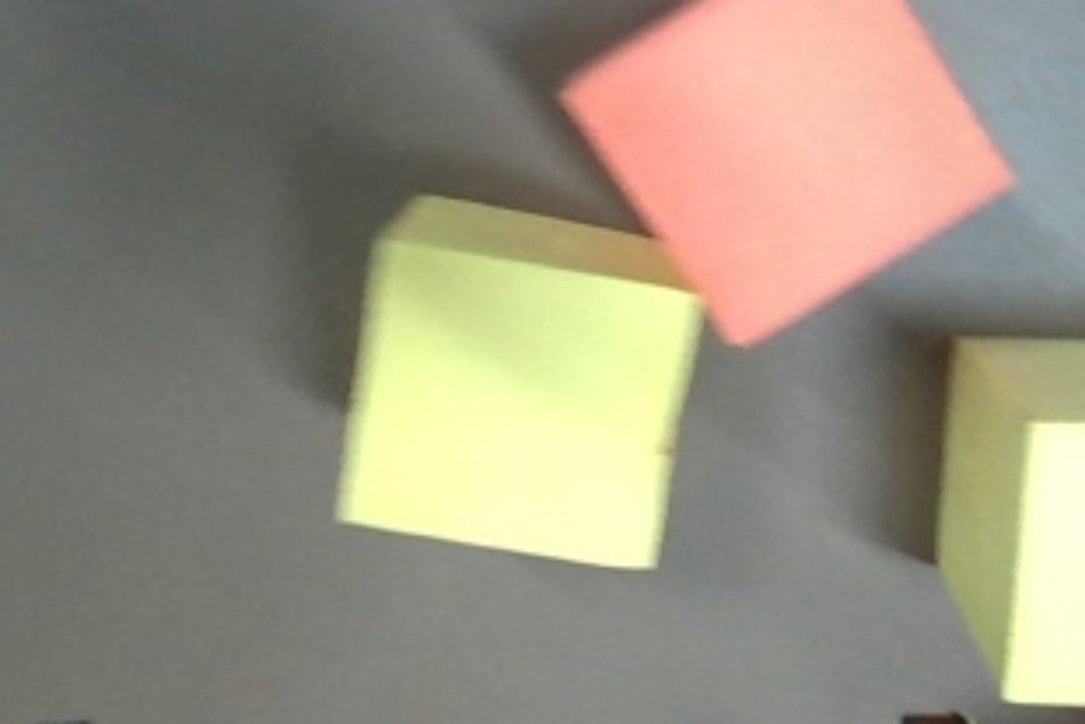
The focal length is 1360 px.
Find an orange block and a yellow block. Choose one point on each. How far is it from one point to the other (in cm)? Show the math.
Orange block: pixel (782, 127), depth ≈ 25.3 cm
Yellow block: pixel (526, 344), depth ≈ 26.5 cm
Offset in the image plane ≈ 6.3 cm
Depth offset = 26.5 − 25.3 = 1.2 cm
Distance = √(offset in the image plane² + depth offset²) = √(6.3² + 1.2²) = 6.4 cm
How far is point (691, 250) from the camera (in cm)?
25.9
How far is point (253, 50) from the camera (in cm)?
31.1
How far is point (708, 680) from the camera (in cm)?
33.7
